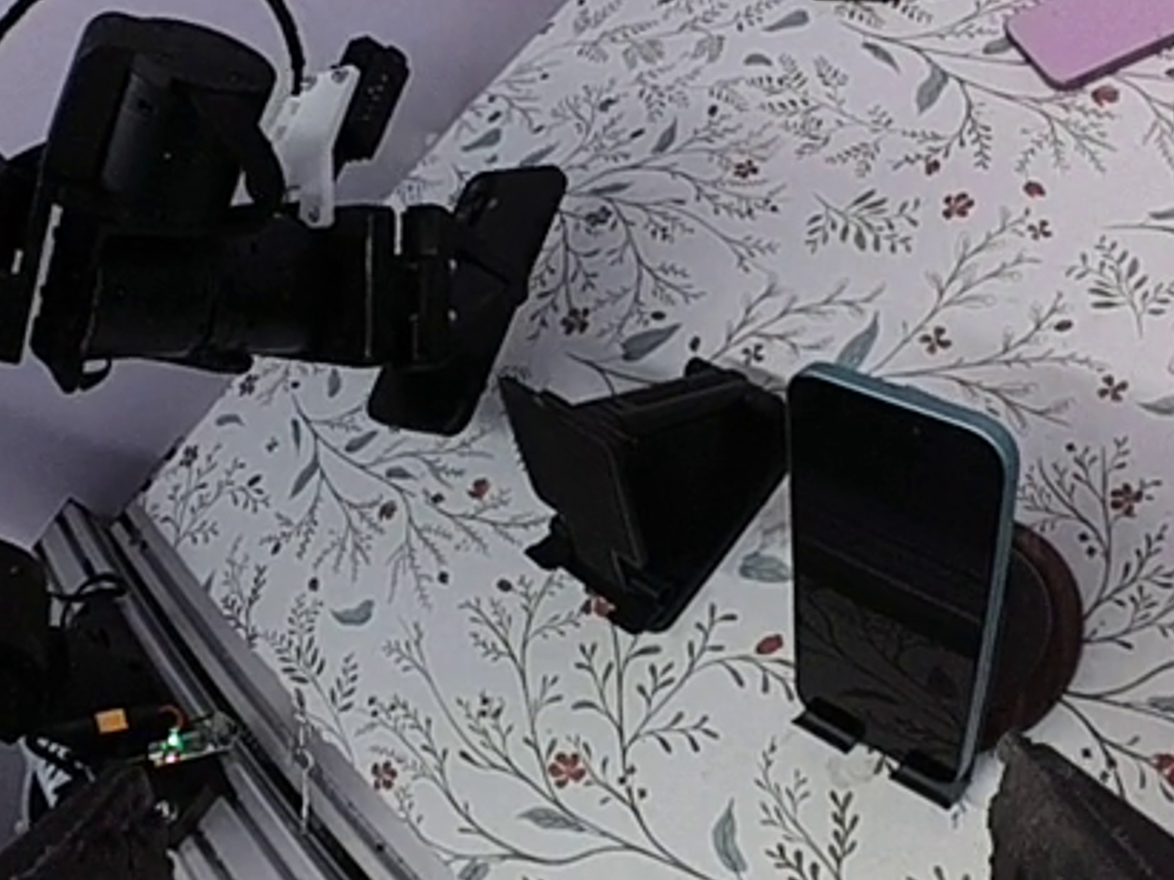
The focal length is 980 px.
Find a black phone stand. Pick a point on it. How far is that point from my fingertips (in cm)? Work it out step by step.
Where the fingertips would meet: at (579, 822), depth ≈ 9.3 cm
Black phone stand: at (706, 461), depth ≈ 40.3 cm
Forward = object depth - fingertip depth = 40.3 - 9.3 = 31.0 cm
Right of the fingertips ≈ 5.8 cm
Down from the fingertips ≈ 0.5 cm
Total distance = √(forward² + right² + down²) = √(31.0² + 5.8² + 0.5²) = 31.5 cm
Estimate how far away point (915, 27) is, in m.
0.534
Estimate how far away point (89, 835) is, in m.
0.078
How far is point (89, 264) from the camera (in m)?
0.310
